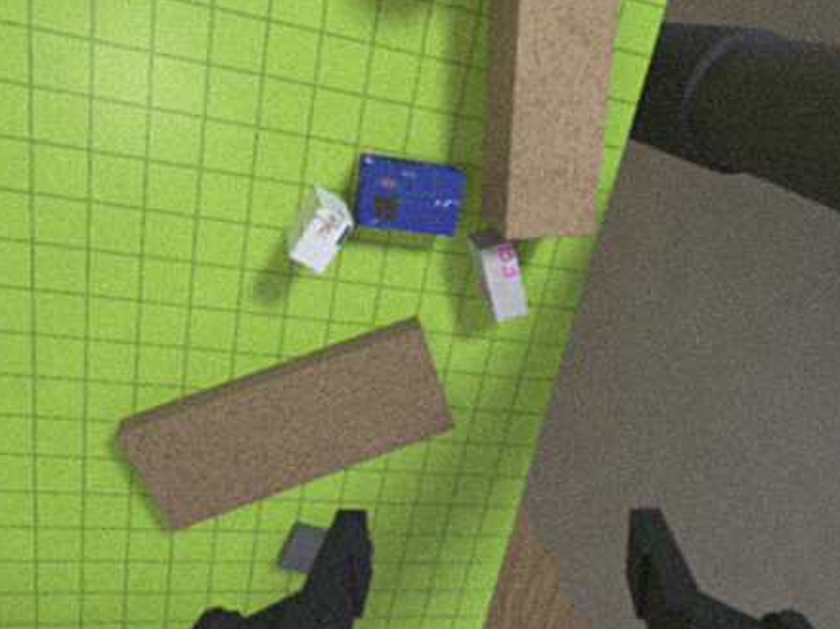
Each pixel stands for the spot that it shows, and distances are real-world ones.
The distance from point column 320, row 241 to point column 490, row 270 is 4 inches.
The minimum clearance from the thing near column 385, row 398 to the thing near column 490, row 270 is 2 inches.
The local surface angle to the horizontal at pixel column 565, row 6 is 0°.
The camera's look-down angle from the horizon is 65°.
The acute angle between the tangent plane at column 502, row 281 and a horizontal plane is 0°.
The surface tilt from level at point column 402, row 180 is 0°.
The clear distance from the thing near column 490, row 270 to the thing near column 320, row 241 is 3 inches.
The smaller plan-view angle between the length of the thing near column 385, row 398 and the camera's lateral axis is 17°.
